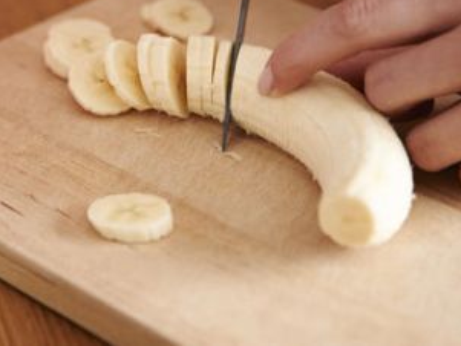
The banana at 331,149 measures 0.034 m across.
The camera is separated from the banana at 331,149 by 0.740 m.
